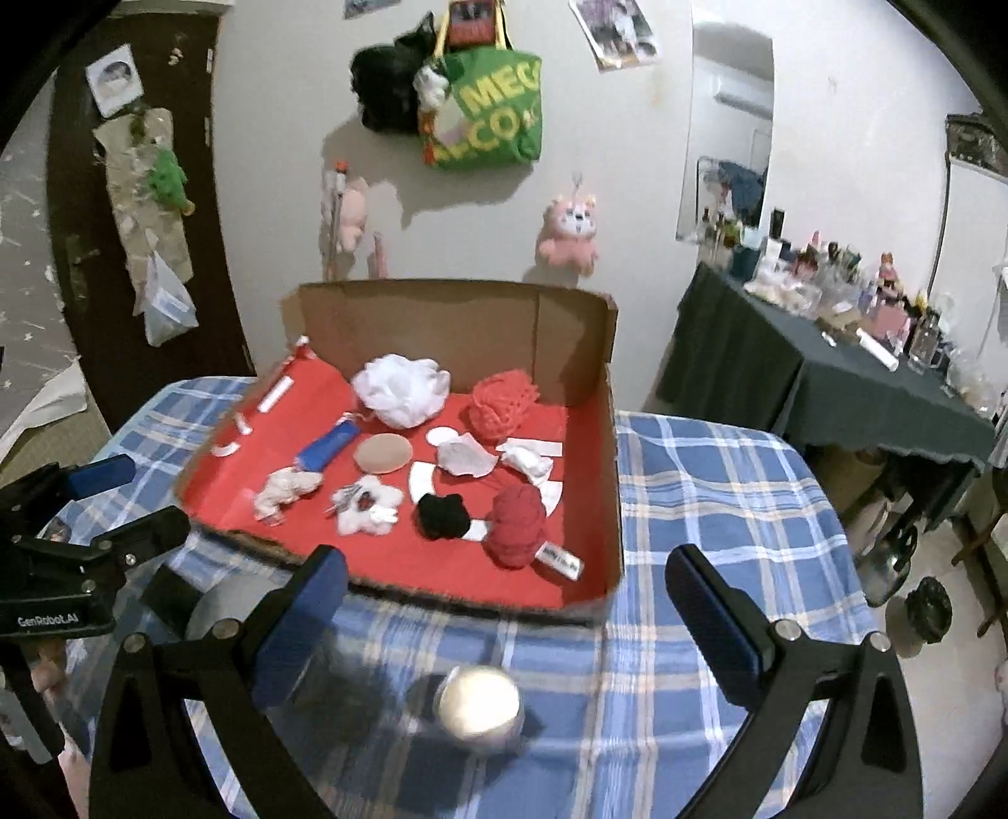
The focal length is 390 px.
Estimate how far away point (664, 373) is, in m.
1.346
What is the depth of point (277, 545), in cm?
25.7
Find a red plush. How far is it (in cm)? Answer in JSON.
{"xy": [516, 518], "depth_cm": 27.7}
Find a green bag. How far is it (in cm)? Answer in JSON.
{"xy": [488, 123], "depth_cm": 76.4}
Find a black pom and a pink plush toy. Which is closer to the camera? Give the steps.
Black pom: at (439, 516), depth ≈ 28.2 cm
Pink plush toy: at (568, 217), depth ≈ 97.4 cm
Comparison: 28.2 < 97.4
Answer: black pom
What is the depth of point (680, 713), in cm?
18.6
